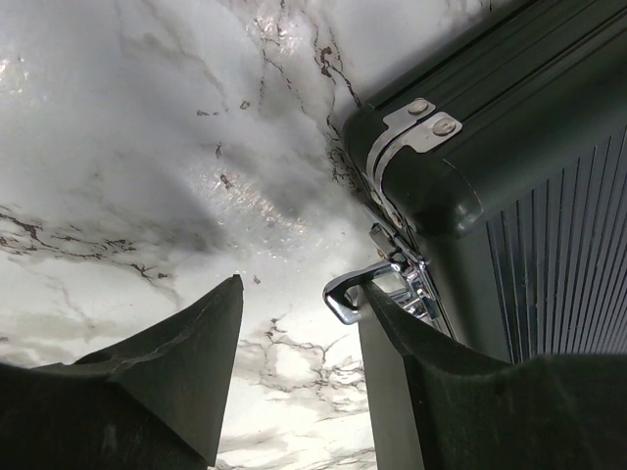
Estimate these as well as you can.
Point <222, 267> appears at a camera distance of six inches.
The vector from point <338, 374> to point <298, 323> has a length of three inches.
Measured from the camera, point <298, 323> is eight inches away.
